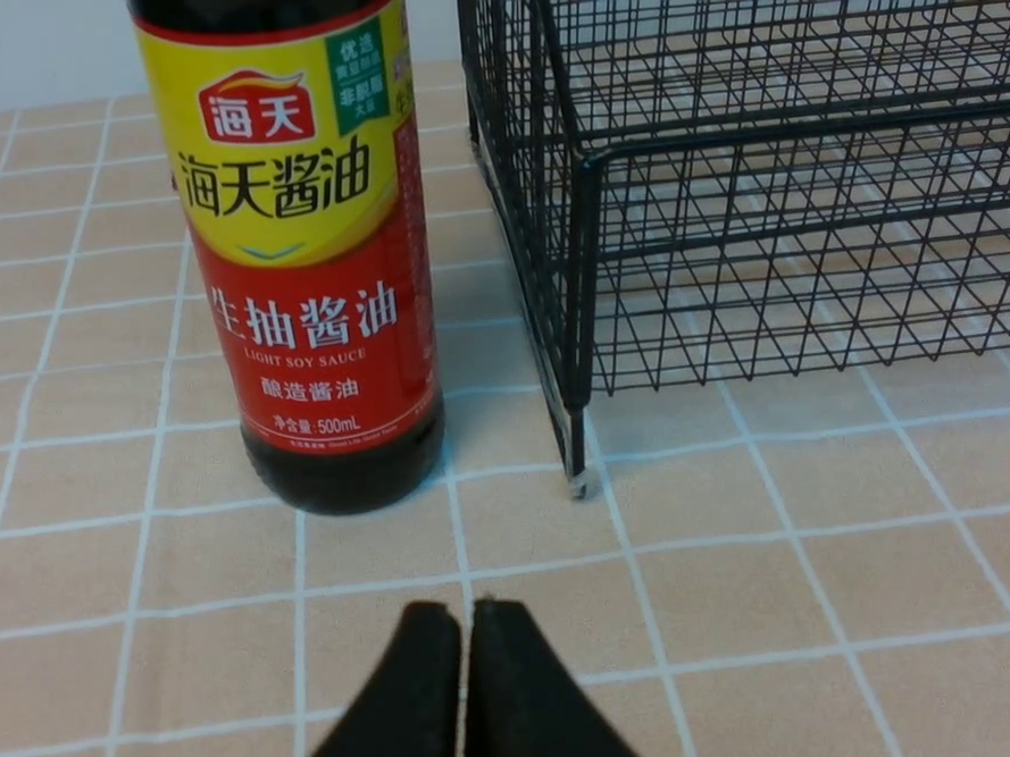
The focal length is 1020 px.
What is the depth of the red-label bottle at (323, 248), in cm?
27.2
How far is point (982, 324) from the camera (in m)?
0.381
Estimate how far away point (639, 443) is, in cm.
34.7
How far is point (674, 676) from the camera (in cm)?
28.1
